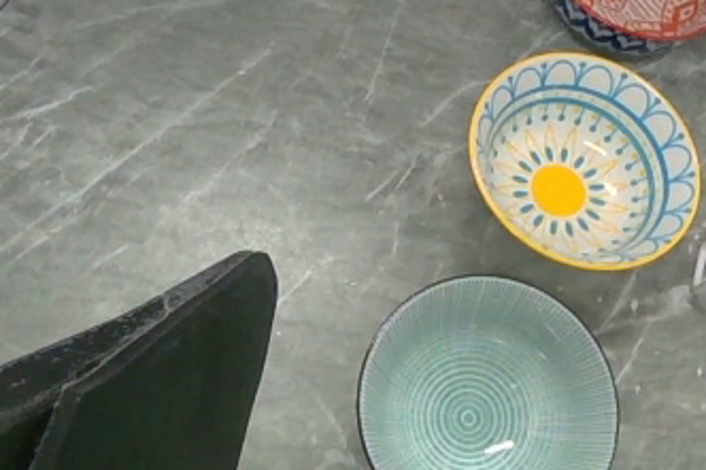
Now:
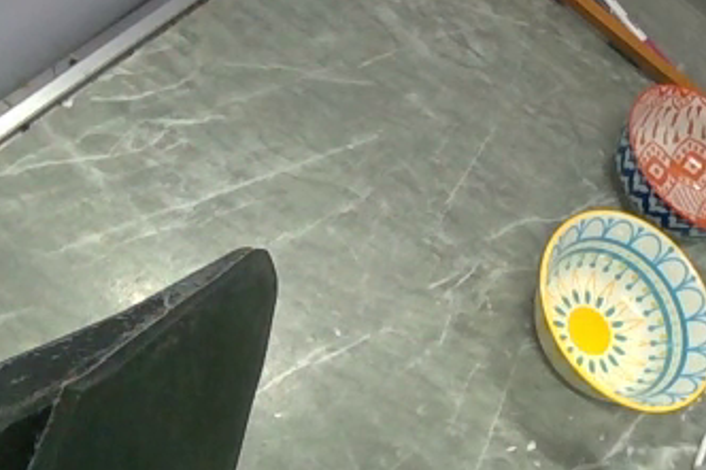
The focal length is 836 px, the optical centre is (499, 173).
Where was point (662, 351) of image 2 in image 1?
[644, 189]
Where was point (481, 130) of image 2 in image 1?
[389, 5]
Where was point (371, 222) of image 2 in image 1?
[284, 148]
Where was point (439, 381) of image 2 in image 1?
[401, 296]
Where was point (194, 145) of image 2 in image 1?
[65, 129]
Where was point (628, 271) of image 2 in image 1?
[586, 112]
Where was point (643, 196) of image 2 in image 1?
[582, 24]
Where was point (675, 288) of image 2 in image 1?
[641, 116]
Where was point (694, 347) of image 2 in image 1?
[675, 177]
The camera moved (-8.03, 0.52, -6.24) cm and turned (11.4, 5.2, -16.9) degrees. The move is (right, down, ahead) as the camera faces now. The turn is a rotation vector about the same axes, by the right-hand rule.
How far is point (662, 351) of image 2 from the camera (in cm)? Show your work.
In image 1: (644, 189)
Lens distortion: small
Without the rotation = (644, 189) rotated by (-11.4, -5.2, 16.9) degrees = (535, 386)
Disparity in x = 535 - 662 = -127 px
Pixels from centre = 535 - 499 = 36 px
Depth = (focal length * move right - pixels from centre * move ahead) / disparity = (836 * (-8.03) - 36 * (-6.24)) / (-127) = (-6713.08 - (-224.64)) / (-127) = -6488.44 / (-127) = 51.1 cm
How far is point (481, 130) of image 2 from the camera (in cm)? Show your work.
In image 1: (389, 5)
Lens distortion: small
Without the rotation = (389, 5) rotated by (-11.4, -5.2, 16.9) degrees = (344, 135)
Disparity in x = 344 - 481 = -137 px
Pixels from centre = 344 - 499 = -155 px
Depth = (focal length * move right - pixels from centre * move ahead) / disparity = (836 * (-8.03) - (-155) * (-6.24)) / (-137) = (-6713.08 - 967.2) / (-137) = -7680.28 / (-137) = 56.1 cm
